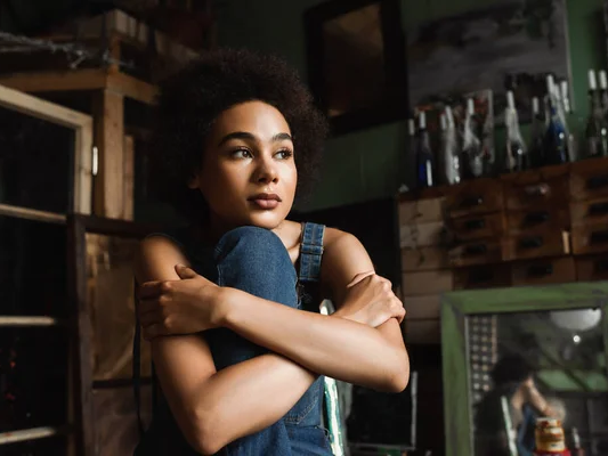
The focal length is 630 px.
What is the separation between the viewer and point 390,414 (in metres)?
2.44

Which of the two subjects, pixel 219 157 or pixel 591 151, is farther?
pixel 591 151

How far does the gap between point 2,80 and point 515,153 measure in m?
2.12

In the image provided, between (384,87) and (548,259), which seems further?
(384,87)

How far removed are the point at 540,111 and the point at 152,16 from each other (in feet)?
6.40

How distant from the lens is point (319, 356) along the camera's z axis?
85 cm

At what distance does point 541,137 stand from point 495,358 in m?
0.90

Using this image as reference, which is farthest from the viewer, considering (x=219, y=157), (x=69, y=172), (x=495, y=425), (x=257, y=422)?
(x=69, y=172)

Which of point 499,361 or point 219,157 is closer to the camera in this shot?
point 219,157

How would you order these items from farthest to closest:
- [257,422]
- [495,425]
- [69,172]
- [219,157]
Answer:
[69,172], [495,425], [219,157], [257,422]

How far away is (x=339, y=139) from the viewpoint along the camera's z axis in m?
3.17

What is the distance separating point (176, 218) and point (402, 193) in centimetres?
151

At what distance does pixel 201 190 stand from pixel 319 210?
1964 millimetres

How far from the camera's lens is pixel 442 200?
248 centimetres

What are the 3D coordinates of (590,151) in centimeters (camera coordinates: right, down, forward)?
(106, -29, 233)

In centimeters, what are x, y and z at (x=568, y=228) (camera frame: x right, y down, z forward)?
(92, 0, 218)

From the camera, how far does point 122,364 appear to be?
2.58 metres

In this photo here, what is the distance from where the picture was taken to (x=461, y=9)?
2814 mm

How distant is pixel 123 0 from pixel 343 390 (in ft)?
6.93

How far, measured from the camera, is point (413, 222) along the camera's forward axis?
8.39 feet

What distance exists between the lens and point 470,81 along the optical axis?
2737 mm

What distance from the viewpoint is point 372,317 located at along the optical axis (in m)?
0.94

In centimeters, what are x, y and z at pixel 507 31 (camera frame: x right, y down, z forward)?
(86, -83, 266)
